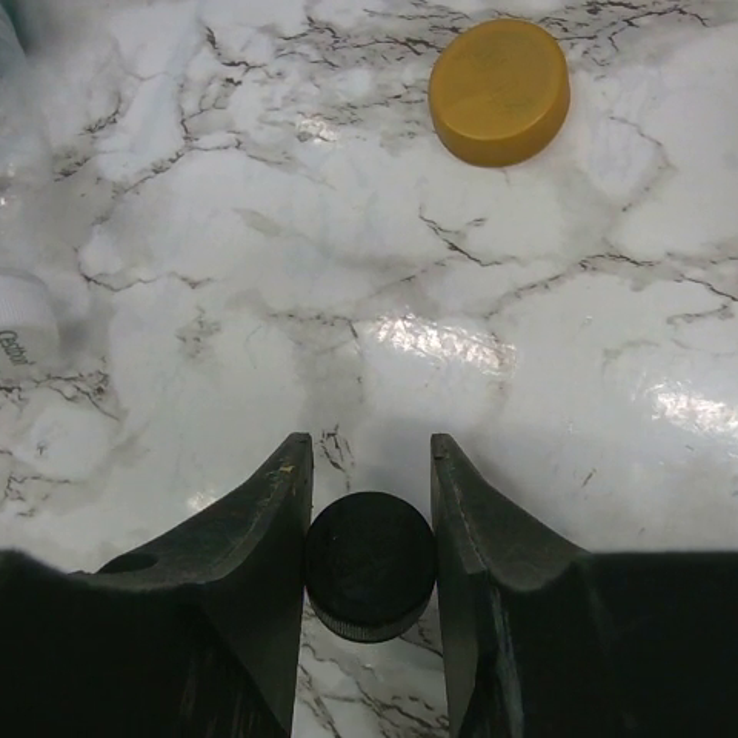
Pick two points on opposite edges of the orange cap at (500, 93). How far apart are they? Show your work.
Actual size ≈ 3.9 cm
Opposite edges: (429, 93), (569, 93)
Size in the image = 569 - 429 = 140 px
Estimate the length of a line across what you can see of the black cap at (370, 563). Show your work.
Actual size ≈ 3.1 cm
Opposite edges: (370, 492), (370, 641)
Size in the image = 641 - 492 = 149 px
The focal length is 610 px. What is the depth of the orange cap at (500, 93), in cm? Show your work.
Distance from the camera = focal length * actual size / size in the image = 610 * 3.9 / 140 = 17.0 cm
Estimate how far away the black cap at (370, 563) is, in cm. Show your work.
Distance from the camera = focal length * actual size / size in the image = 610 * 3.1 / 149 = 12.7 cm
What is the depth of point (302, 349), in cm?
18.4
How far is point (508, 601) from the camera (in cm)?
5.4
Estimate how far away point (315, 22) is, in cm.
20.1
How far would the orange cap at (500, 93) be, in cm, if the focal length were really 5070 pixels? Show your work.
Distance from the camera = focal length * actual size / size in the image = 5070 * 3.9 / 140 = 141.2 cm
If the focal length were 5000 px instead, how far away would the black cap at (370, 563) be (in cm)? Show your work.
Distance from the camera = focal length * actual size / size in the image = 5000 * 3.1 / 149 = 104.0 cm
